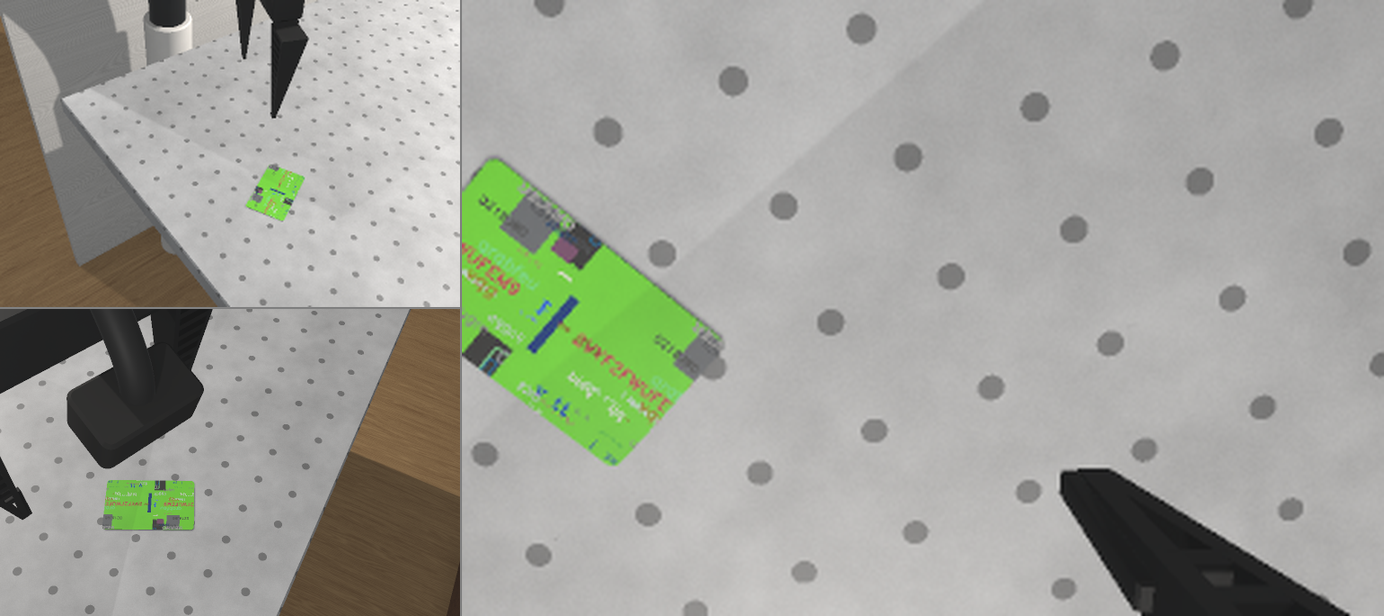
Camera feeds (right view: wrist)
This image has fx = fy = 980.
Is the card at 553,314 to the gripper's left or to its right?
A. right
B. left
B
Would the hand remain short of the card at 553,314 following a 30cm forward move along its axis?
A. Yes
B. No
B
